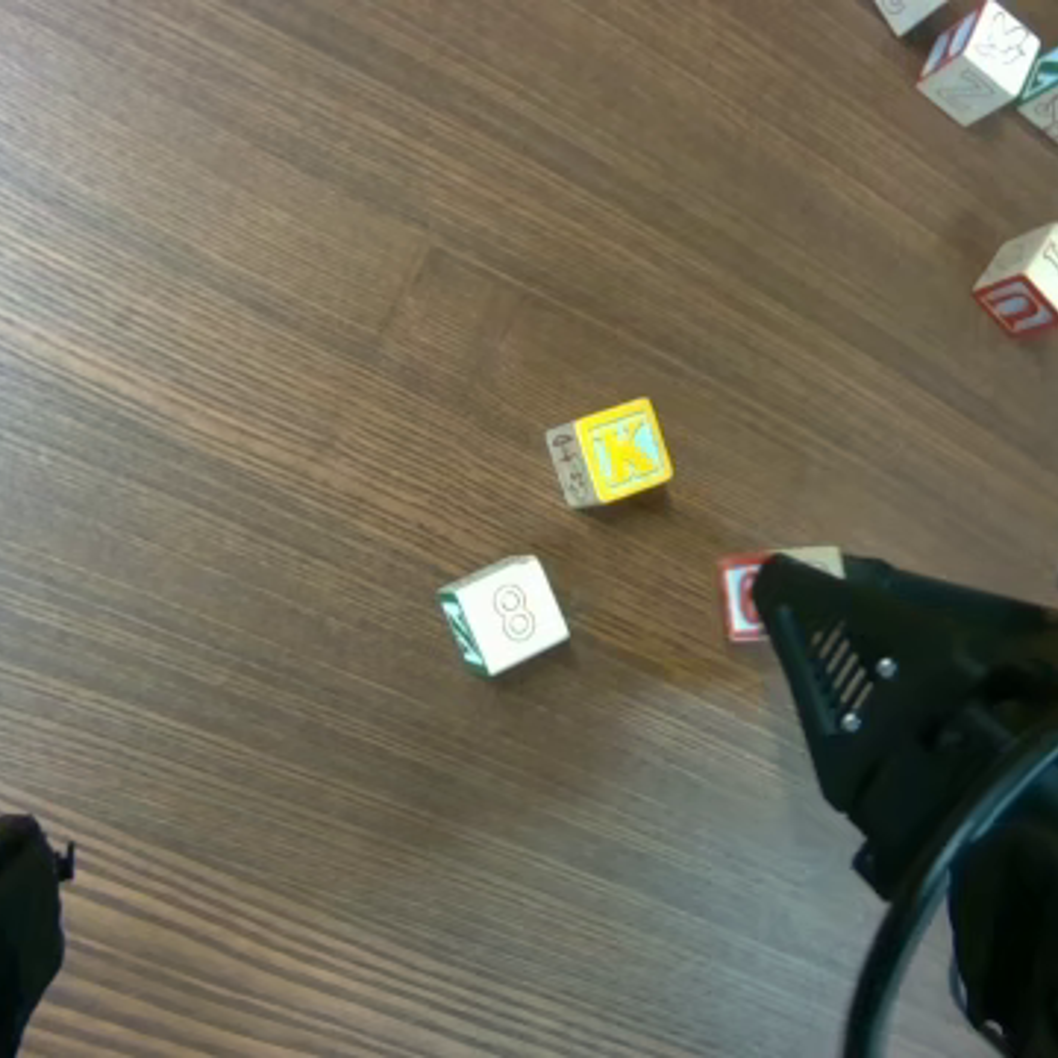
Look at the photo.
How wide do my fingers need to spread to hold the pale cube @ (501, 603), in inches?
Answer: Close to 1.3 inches.
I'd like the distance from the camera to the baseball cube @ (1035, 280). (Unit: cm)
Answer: Estimated at 38.1 centimetres.
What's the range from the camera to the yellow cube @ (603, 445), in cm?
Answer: Roughly 32.1 centimetres from the viewpoint.
